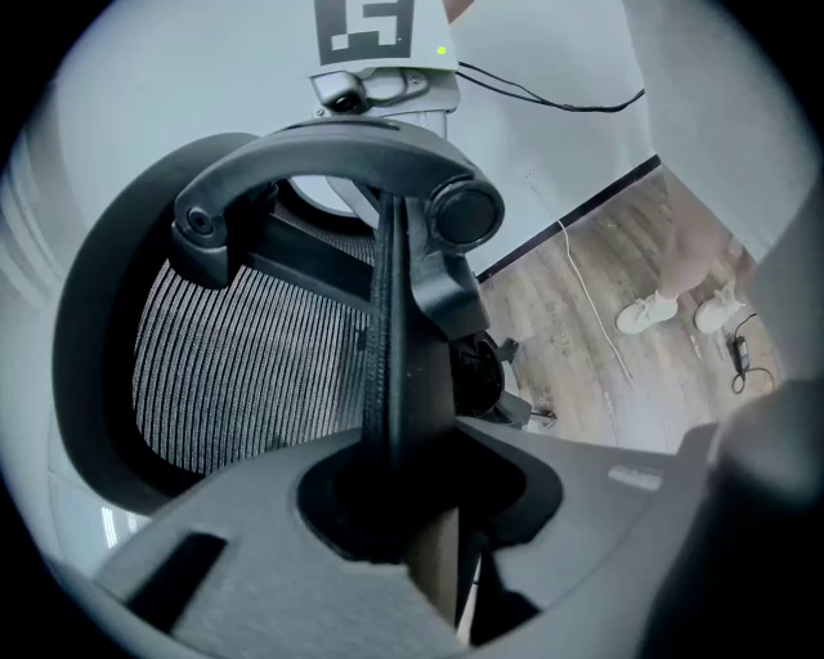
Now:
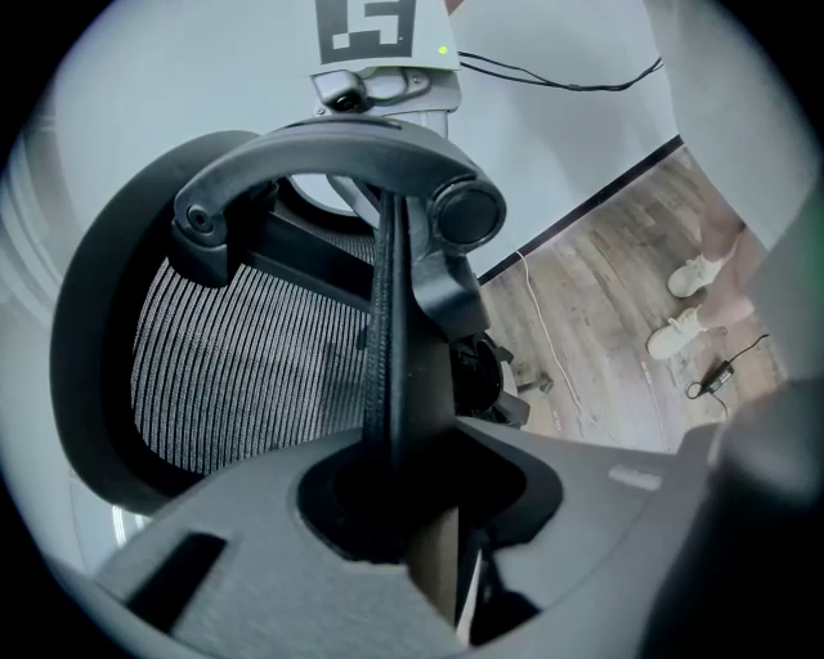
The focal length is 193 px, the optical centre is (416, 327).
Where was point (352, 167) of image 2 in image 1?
on the gripper
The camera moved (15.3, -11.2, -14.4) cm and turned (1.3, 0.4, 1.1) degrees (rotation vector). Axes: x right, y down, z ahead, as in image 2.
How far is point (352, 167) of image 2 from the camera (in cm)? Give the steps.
Match in image 1: it moves with the camera, so can't triangulate
Estimated depth ~ 6.2 cm
